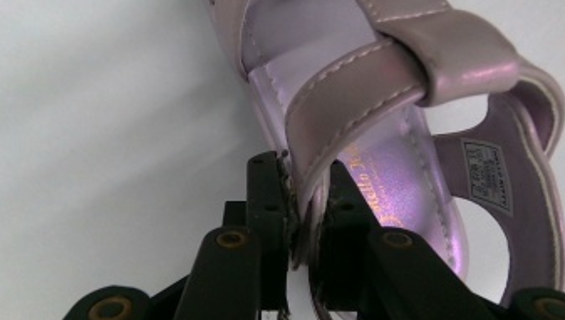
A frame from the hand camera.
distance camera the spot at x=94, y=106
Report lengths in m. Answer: 0.135 meters.
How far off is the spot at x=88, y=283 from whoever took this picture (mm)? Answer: It's 137 millimeters away.
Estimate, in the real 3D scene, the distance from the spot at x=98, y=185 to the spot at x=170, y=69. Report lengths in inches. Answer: approx 2.1 inches
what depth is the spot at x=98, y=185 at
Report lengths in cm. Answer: Estimated at 13.6 centimeters.
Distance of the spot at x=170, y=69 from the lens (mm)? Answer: Somewhere near 138 millimeters.
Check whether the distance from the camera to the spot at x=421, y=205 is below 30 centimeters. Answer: Yes
